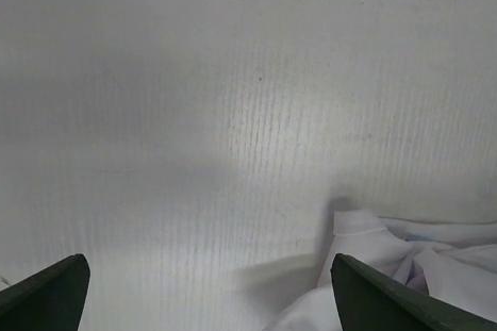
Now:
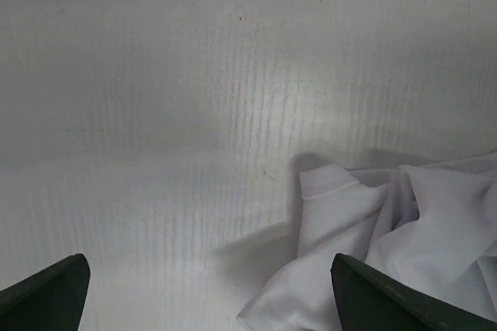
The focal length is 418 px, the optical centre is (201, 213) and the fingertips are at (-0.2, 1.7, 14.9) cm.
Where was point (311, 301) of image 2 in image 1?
[322, 329]
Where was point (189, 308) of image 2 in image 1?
[208, 327]
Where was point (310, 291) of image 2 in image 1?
[324, 319]
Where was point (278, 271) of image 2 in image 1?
[301, 296]
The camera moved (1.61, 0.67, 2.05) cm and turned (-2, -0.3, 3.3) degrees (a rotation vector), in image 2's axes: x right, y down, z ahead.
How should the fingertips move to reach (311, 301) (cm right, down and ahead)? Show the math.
In image 1: (322, 329)
Lens distortion: small
Without the rotation = (322, 329) rotated by (2, 0.3, -3.3) degrees = (329, 306)
Shift in x = 329 - 311 = 18 px
Pixels from centre = 329 - 201 = 128 px
Depth = (focal length · move right - pixels from centre · move ahead) / shift = (418 · 1.61 - 128 · 2.05) / 18 = (672.98 - 262.4) / 18 = 410.58 / 18 = 22.8 cm
Right of the camera = (x - centre x) · depth / focal length = (311 - 201) · 22.8 / 418 = 6.0 cm
Down from the camera = (y - centre y) · depth / focal length = (301 - 213) · 22.8 / 418 = 4.8 cm
From the fingertips = (right, down, depth) - fingertips = (6.0, 4.8, 22.8) - (-0.2, 1.7, 14.9) = (6.2, 3.1, 7.9) cm
Between the fingers? no
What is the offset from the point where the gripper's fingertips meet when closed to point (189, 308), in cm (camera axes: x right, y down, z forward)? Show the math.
In image 1: (208, 327)
Lens distortion: small
Without the rotation = (208, 327) rotated by (2, 0.3, -3.3) degrees = (216, 311)
Shift in x = 216 - 189 = 27 px
Pixels from centre = 216 - 201 = 15 px
Depth = (focal length · move right - pixels from centre · move ahead) / shift = (418 · 1.61 - 15 · 2.05) / 27 = (672.98 - 30.75) / 27 = 642.23 / 27 = 23.8 cm
Right of the camera = (x - centre x) · depth / focal length = (189 - 201) · 23.8 / 418 = -0.7 cm
Down from the camera = (y - centre y) · depth / focal length = (308 - 213) · 23.8 / 418 = 5.4 cm
From the fingertips = (right, down, depth) - fingertips = (-0.7, 5.4, 23.8) - (-0.2, 1.7, 14.9) = (-0.5, 3.7, 8.9) cm
Between the fingers? no
